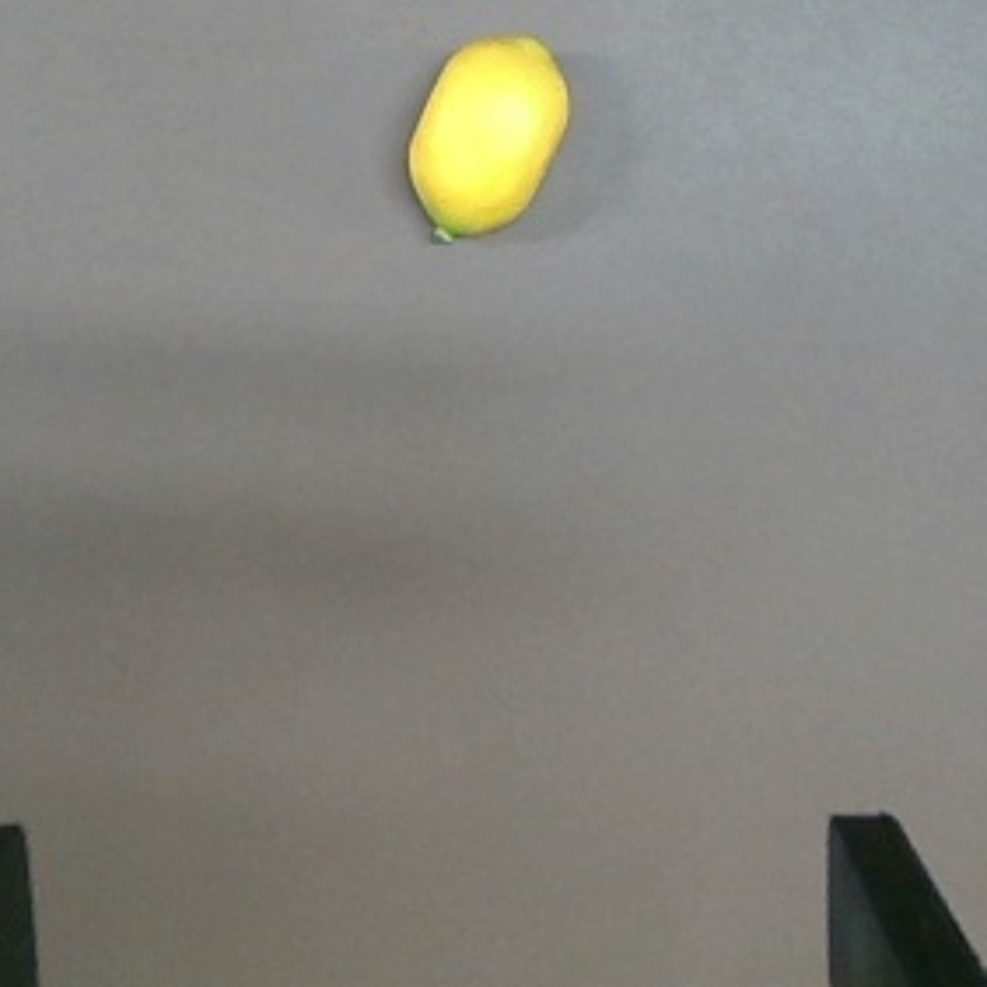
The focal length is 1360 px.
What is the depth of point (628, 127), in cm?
60.5
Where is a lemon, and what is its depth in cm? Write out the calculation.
Location: (488, 138)
Endpoints: (441, 235), (534, 35)
Apparent span = √((534 − 441)² + (235 − 35)²) = 221 px
True span ≈ 9.1 cm
Depth = focal length × true span / apparent span = 1360 × 9.1 / 221 = 56.0 cm
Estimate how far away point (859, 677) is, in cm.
62.9
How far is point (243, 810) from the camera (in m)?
0.651
